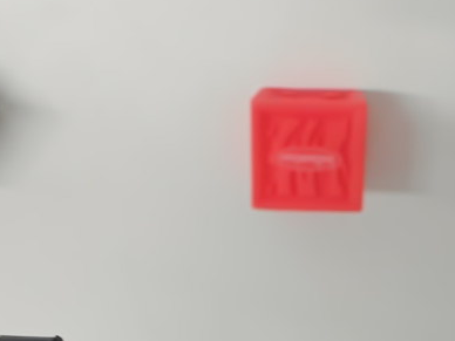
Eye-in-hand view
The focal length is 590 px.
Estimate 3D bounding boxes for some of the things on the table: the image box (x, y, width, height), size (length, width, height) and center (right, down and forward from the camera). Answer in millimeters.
- red cube: [252, 88, 115, 123]; [54, 52, 53]; [43, -14, 303] mm

